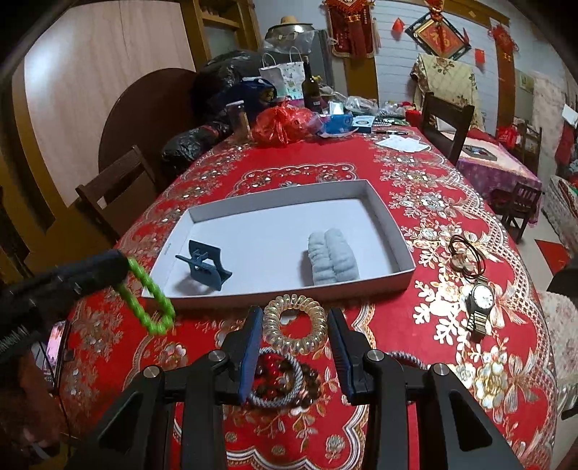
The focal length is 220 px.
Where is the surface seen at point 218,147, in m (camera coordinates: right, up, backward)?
(-0.292, 0.443, -0.794)

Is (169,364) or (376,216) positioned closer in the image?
(169,364)

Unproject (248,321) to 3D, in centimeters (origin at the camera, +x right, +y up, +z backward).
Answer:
(-2.0, -3.1, -10.4)

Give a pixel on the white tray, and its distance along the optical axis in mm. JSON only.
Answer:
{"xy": [392, 231], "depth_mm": 269}

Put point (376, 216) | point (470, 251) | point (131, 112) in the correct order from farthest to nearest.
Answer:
point (131, 112) → point (376, 216) → point (470, 251)

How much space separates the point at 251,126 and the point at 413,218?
2.486 feet

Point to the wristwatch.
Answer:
[481,302]

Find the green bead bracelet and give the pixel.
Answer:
[146,295]

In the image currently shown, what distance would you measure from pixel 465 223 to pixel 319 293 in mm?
284

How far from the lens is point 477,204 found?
0.32 meters

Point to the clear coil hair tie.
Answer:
(294, 320)

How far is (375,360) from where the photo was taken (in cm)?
7.3

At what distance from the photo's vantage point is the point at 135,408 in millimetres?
48

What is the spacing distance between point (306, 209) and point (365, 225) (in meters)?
0.11

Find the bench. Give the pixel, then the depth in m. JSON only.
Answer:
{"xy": [426, 203], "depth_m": 0.338}

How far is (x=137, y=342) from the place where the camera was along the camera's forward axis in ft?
0.77

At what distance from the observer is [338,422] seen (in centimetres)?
15.0

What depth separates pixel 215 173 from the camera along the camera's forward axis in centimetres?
59.8

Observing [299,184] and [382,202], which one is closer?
[382,202]

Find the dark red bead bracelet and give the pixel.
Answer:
(271,365)

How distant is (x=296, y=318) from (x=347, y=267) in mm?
77

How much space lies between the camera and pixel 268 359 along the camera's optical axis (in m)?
0.19

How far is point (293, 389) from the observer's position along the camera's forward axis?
6.50 inches
